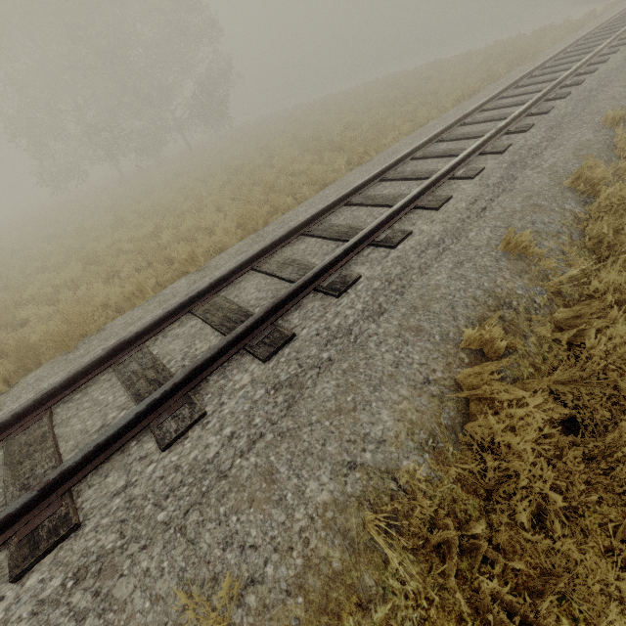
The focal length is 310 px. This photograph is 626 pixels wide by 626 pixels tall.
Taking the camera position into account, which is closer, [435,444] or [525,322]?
[435,444]

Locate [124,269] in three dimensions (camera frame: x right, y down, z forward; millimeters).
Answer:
(-4650, -1075, 7730)

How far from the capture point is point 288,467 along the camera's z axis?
2.54 m

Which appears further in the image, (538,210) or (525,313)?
(538,210)

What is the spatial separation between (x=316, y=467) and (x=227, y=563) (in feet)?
2.81

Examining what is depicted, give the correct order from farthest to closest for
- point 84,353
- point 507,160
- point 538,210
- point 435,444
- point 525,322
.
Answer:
point 507,160 → point 84,353 → point 538,210 → point 525,322 → point 435,444

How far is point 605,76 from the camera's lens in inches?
326

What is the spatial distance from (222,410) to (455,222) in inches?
161

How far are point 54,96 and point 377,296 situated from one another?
34.0 m

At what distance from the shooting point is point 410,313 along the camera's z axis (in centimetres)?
353

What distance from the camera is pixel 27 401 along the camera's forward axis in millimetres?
3713

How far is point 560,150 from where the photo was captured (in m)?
5.76

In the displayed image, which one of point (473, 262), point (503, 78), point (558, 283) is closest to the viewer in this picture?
point (558, 283)

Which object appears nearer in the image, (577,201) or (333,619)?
(333,619)

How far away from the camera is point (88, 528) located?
2463 millimetres

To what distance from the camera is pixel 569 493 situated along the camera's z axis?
209 cm

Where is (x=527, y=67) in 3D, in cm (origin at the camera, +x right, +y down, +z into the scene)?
(907, -1040, 1323)

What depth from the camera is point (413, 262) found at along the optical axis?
4.15 meters

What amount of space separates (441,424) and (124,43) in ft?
103

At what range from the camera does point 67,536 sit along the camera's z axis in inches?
96.8

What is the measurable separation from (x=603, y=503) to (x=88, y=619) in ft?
11.5

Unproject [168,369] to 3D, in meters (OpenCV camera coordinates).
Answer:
(-1.71, 0.66, 3.70)
